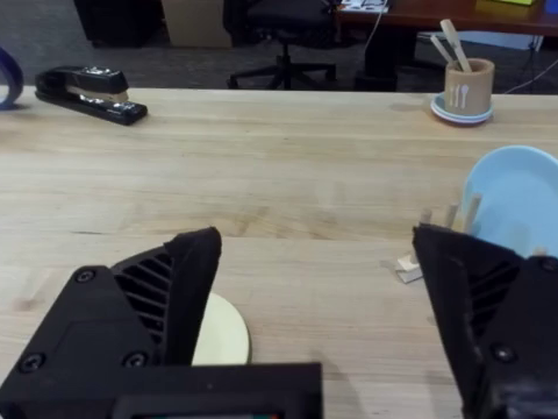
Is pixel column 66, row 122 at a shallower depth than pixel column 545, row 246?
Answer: no
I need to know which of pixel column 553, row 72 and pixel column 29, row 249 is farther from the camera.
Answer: It's pixel column 553, row 72.
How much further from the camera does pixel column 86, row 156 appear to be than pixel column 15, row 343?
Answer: Approximately 19.2 cm.
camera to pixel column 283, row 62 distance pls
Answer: Pixel column 283, row 62 sits about 249.1 cm away.
